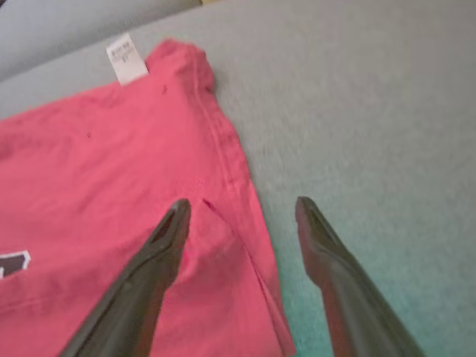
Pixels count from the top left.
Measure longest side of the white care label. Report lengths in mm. 35
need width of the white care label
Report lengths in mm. 24
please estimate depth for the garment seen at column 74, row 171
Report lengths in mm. 194
